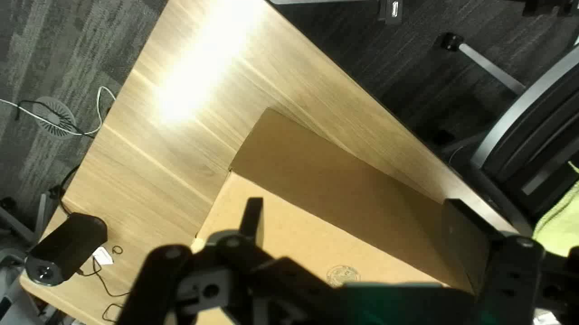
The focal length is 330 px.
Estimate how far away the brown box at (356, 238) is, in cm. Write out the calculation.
True size ~ 39.1 cm
Endpoints: (227, 177), (467, 291)
Apparent size = sqrt((467 - 227)**2 + (291 - 177)**2) = 266 px
Depth = focal length * true size / apparent size = 330 * 39.1 / 266 = 48.5 cm
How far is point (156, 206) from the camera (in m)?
0.856
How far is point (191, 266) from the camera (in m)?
0.104
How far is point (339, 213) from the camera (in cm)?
49.3
